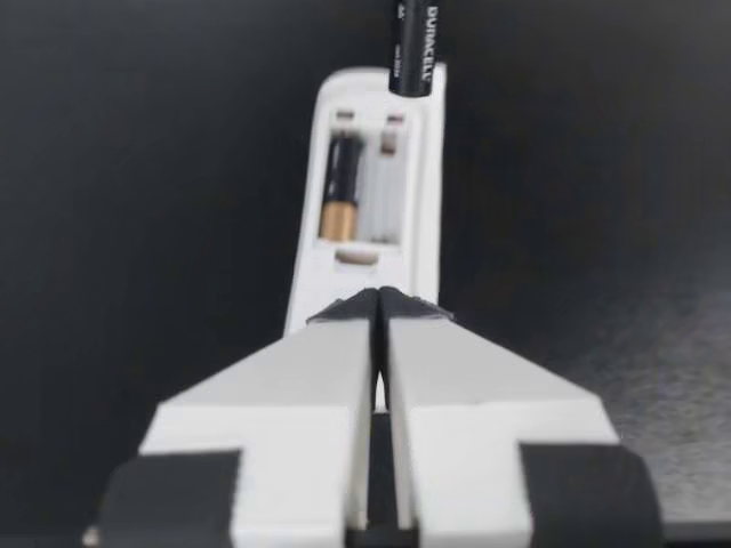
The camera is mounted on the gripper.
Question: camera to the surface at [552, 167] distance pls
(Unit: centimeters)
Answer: That's 29.8 centimeters.

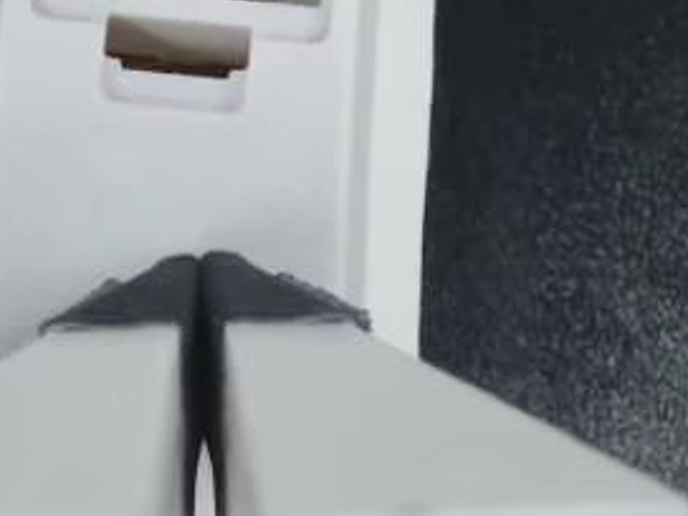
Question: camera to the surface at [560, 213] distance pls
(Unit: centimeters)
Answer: That's 19.3 centimeters.

